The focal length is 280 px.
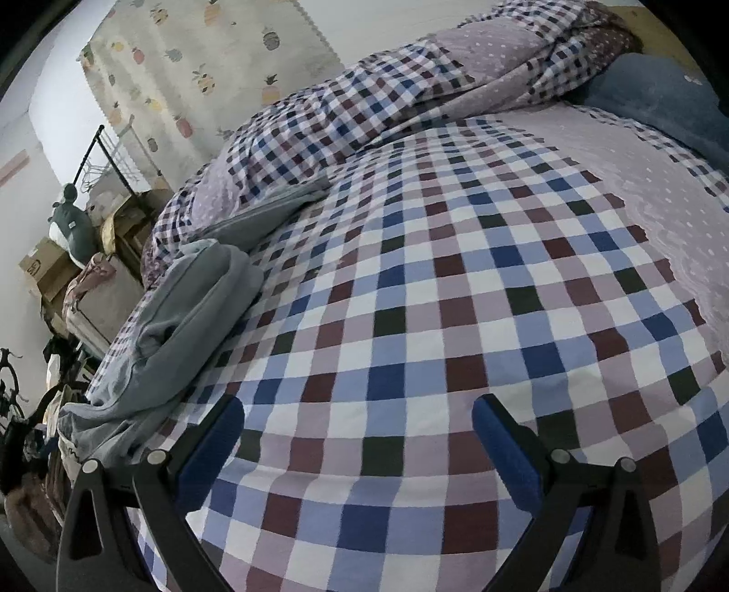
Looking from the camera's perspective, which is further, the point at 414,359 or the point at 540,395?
the point at 414,359

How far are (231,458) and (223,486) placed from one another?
0.027 m

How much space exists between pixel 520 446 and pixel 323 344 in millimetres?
169

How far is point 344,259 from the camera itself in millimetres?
288

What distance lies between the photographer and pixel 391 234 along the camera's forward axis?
27.7 cm

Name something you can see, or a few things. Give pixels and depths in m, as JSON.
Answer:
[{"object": "bed", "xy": [410, 341], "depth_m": 0.185}]

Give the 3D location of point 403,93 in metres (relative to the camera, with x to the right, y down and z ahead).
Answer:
(0.090, -0.472, 0.449)

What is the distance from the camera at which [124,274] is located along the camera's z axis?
1007 millimetres

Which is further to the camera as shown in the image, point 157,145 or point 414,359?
point 157,145

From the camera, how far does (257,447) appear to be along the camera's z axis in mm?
175

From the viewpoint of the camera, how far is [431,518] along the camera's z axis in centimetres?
10.1

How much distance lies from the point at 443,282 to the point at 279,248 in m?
0.288

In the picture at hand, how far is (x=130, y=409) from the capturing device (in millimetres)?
223

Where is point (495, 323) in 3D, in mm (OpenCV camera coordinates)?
(88, 4, 169)

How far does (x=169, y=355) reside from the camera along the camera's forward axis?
0.770 ft

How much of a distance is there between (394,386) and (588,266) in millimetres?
174

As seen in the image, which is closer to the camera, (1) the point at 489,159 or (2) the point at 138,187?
(1) the point at 489,159

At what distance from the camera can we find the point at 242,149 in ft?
1.970
